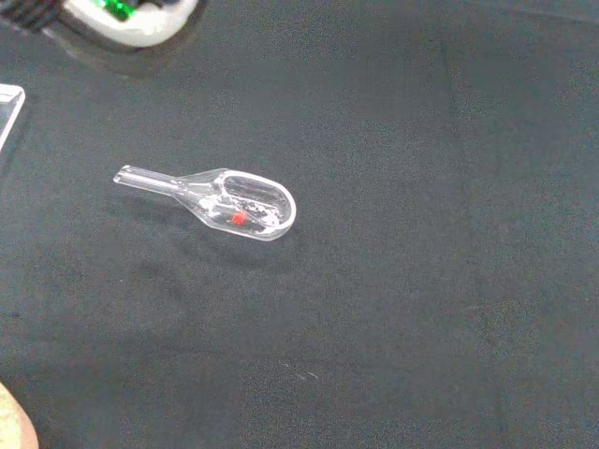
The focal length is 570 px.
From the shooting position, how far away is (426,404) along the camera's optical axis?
0.965 feet

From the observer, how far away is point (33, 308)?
0.293 meters

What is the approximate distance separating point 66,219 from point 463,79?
0.311 meters

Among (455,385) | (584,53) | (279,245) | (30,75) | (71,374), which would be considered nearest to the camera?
(71,374)

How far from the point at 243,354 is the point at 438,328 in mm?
110

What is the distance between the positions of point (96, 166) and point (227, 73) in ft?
0.405

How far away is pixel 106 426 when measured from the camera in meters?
0.265

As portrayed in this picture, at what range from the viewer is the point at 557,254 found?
365mm

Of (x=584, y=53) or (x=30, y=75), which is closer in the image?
(x=30, y=75)

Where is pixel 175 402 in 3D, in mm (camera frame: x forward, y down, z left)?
(276, 85, 61)

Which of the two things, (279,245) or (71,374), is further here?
(279,245)

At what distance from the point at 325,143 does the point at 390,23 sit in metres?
0.158

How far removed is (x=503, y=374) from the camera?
1.018 ft

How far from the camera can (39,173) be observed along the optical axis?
34.2 cm

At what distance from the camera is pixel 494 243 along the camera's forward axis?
14.26 inches

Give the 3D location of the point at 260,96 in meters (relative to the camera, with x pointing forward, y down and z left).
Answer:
(0.409, -0.092, 0.030)

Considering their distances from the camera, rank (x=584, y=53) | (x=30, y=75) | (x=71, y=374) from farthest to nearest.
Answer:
(x=584, y=53) → (x=30, y=75) → (x=71, y=374)

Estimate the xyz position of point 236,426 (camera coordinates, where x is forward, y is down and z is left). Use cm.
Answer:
(27.4, 9.6, 3.1)

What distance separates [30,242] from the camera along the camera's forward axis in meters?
0.315

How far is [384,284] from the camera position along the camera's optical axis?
33.2cm

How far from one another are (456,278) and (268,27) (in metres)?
0.251

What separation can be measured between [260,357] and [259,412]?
28 millimetres

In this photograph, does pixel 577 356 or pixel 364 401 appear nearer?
pixel 364 401
